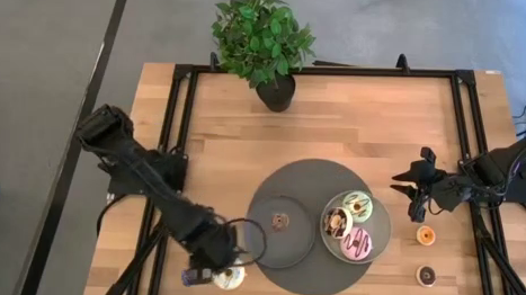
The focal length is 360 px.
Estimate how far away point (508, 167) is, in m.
0.74
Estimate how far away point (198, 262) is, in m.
0.83
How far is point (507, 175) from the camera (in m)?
0.74
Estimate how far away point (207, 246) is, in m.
0.73
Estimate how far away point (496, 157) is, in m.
0.75
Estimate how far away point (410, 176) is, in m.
0.82
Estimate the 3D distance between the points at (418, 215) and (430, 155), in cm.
15.5
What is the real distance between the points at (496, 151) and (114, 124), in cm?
77.1
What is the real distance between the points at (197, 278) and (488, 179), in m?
0.67
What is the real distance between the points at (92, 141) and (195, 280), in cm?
37.0
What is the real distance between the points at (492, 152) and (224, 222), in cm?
62.5
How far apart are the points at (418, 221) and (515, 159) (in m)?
0.25
